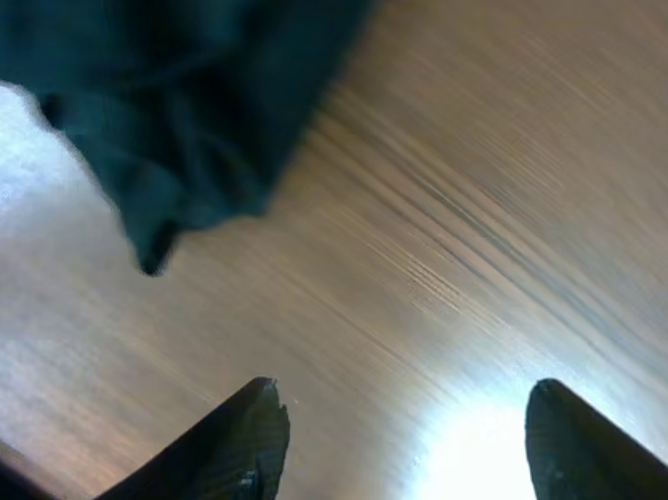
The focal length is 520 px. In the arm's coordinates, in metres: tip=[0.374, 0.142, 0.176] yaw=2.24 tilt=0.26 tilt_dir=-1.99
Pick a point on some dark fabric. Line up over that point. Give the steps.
Dark fabric: pixel (172, 32)
Spot straight below the gripper: (449, 215)
Gap right in the picture: about -0.124 m
Gap up in the picture: about 0.088 m
Picture right, in the arm's axes = (cos(yaw), sin(yaw)) = (cos(2.24), sin(2.24)) = (-0.620, 0.784)
Picture up, in the arm's axes = (-sin(yaw), cos(yaw)) = (-0.784, -0.620)
Move = gap right * picture right + gap up * picture up = -0.124 * (-0.620, 0.784) + 0.088 * (-0.784, -0.620) = (0.008, -0.152) m
New position = tip + move = (0.374, 0.142) + (0.008, -0.152) = (0.382, -0.010) m
Length of the move = sqrt(0.008^2 + (-0.152)^2) = 0.152 m
Lined up to begin with (within 0.02 m)? 0.152 >= 0.02, so no
